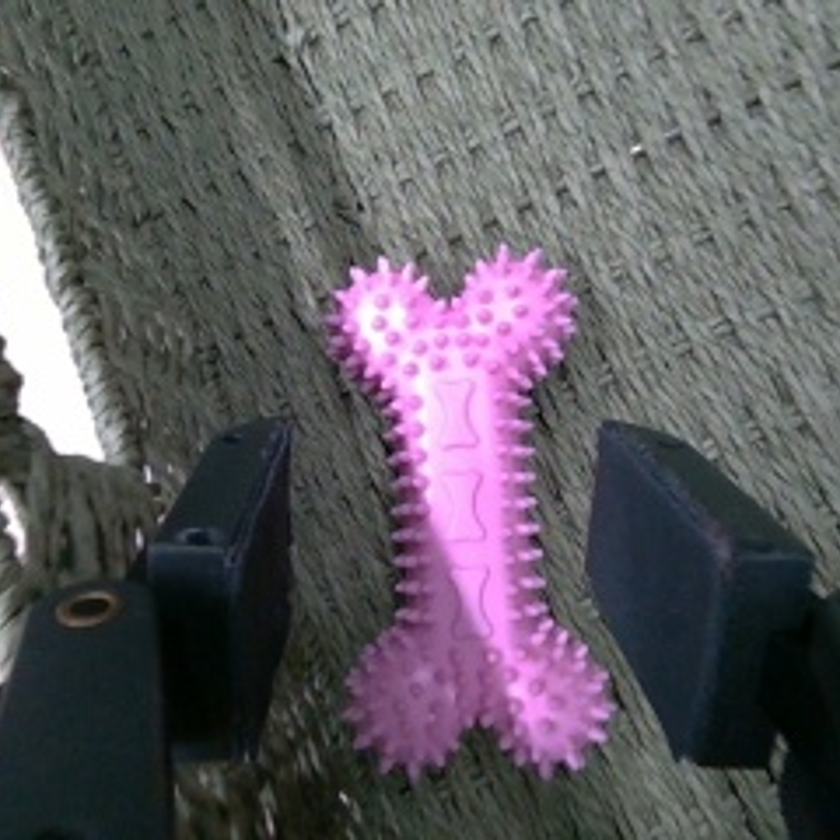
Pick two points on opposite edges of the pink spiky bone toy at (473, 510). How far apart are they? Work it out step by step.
Actual size ~ 9.8 cm
Endpoints: (465, 286), (481, 727)
Size in pixels = sqrt((481 - 465)**2 + (727 - 286)**2) = 441 px
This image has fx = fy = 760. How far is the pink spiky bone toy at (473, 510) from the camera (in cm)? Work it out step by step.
Depth = focal length * actual size / size in pixels = 760 * 9.8 / 441 = 16.9 cm
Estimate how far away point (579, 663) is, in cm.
16.7
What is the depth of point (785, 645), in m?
0.07
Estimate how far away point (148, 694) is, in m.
0.06
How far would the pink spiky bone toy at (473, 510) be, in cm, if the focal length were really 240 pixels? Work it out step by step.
Depth = focal length * actual size / size in pixels = 240 * 9.8 / 441 = 5.3 cm
